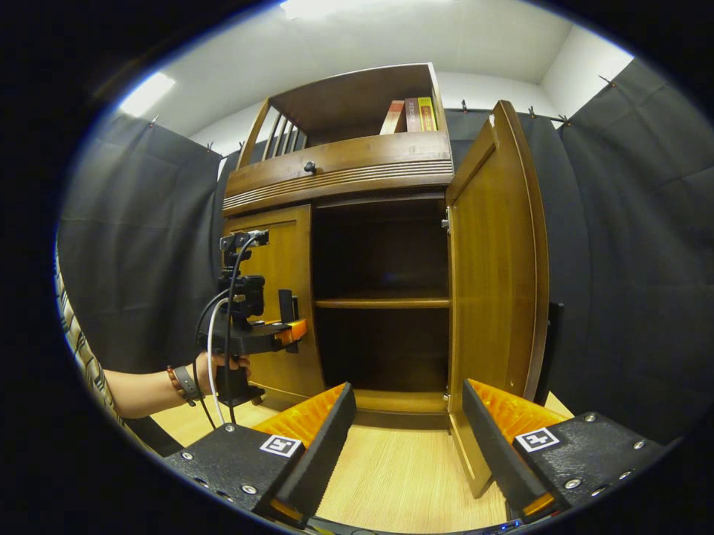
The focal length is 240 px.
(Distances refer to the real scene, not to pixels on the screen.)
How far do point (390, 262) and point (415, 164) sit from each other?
445 mm

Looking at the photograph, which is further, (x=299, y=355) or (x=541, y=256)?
(x=299, y=355)

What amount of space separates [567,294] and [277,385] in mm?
979

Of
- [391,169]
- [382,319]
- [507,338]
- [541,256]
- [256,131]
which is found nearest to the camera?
[541,256]

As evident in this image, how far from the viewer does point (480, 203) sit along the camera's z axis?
21.0 centimetres

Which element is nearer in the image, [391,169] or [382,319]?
[391,169]

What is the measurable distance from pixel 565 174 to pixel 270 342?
3.730 feet

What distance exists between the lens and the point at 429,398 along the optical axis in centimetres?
47.5

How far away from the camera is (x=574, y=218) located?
0.596m

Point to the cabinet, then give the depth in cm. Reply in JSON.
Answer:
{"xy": [338, 174], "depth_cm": 42.9}

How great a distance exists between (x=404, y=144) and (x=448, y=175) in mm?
119

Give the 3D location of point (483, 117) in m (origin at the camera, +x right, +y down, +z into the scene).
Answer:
(0.543, -0.816, 0.775)

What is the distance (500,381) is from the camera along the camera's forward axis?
14.8 cm

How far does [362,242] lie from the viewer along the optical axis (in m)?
0.814

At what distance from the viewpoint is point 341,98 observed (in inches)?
24.21

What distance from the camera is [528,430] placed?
0.188 ft

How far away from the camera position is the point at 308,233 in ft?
1.461

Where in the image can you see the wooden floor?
(397, 490)

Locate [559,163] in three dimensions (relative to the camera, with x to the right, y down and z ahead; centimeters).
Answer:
(79.8, -50.7, 61.4)
